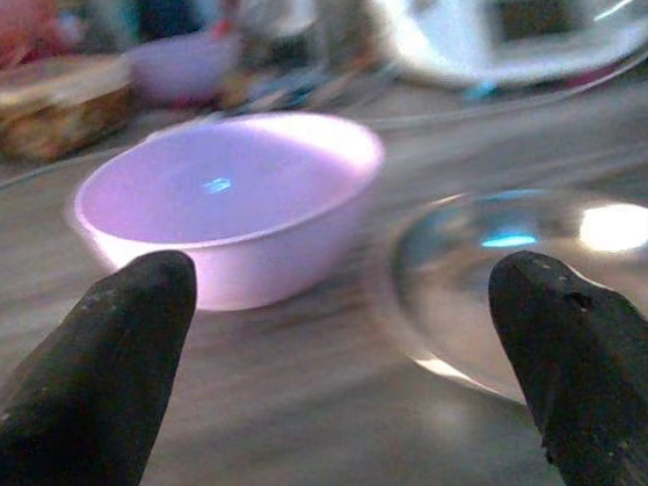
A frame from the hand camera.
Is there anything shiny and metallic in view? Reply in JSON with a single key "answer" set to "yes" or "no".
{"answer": "yes"}
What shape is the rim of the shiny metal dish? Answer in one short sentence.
The rim of the metal dish is round.
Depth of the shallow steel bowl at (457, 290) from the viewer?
21.6 cm
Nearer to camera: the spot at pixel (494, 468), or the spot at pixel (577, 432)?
The spot at pixel (577, 432)
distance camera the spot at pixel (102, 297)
7.2 cm
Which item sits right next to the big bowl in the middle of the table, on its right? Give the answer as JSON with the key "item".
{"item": "shiny metal bowl"}
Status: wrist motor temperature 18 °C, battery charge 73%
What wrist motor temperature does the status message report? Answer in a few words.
18 °C
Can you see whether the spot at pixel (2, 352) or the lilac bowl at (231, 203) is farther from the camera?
The lilac bowl at (231, 203)
